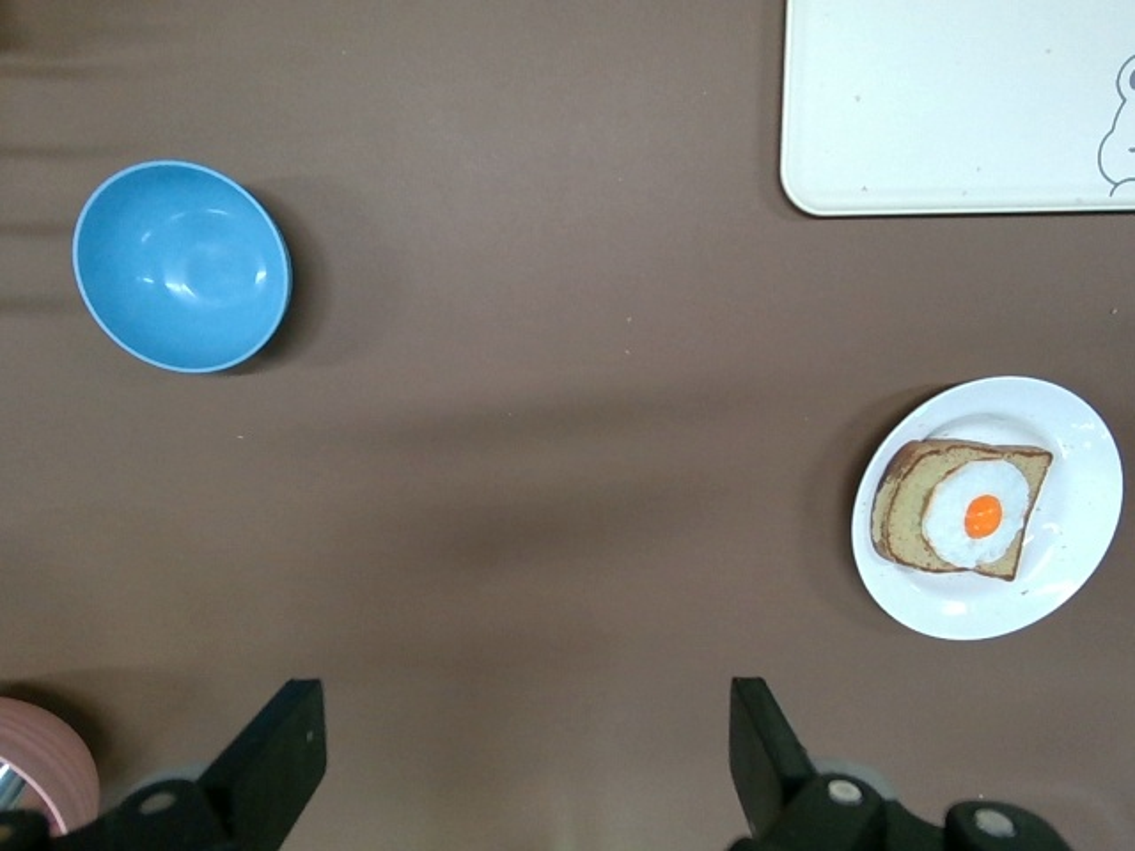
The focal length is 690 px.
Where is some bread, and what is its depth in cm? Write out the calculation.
Pixel: (919, 465)
Opposite edges: (953, 572), (966, 441)
Apparent size = √((966 − 953)² + (572 − 441)²) = 132 px
Actual size ≈ 10.9 cm
Distance from the camera = focal length × actual size ÷ apparent size = 690 × 10.9 ÷ 132 = 57.0 cm
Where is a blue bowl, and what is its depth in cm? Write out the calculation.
Pixel: (183, 270)
Opposite edges: (111, 336), (251, 196)
Apparent size = √((251 − 111)² + (336 − 196)²) = 198 px
Actual size ≈ 13.3 cm
Distance from the camera = focal length × actual size ÷ apparent size = 690 × 13.3 ÷ 198 = 46.3 cm
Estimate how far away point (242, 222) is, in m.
0.472
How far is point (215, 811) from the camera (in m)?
0.107
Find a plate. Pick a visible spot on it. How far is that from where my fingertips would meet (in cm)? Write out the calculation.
Where the fingertips would meet: at (530, 693), depth ≈ 16.4 cm
Plate: at (1006, 408), depth ≈ 53.5 cm
Ahead = object depth − fingertip depth = 53.5 − 16.4 = 37.1 cm
Right of the fingertips ≈ 35.0 cm
Down from the fingertips ≈ -8.2 cm
Distance = √(ahead² + right² + down²) = √(37.1² + 35.0² + (-8.2)²) = 51.7 cm
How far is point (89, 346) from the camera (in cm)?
50.3
